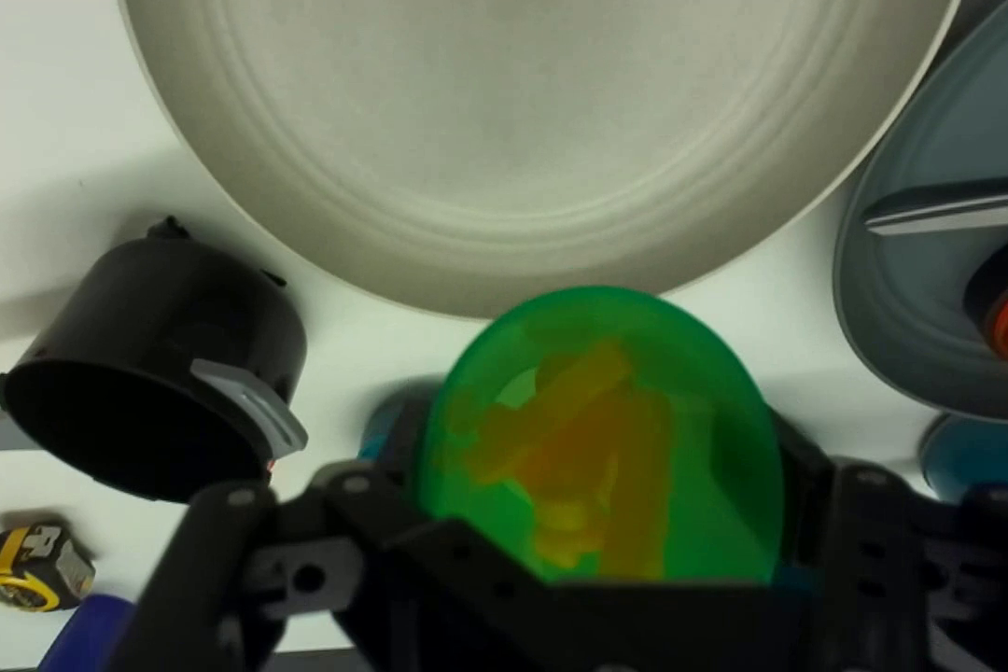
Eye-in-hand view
- the black pot at pixel (171, 315) width estimate: 10.4 centimeters.
- depth of the translucent green bowl at pixel (722, 482): 15.2 centimeters.
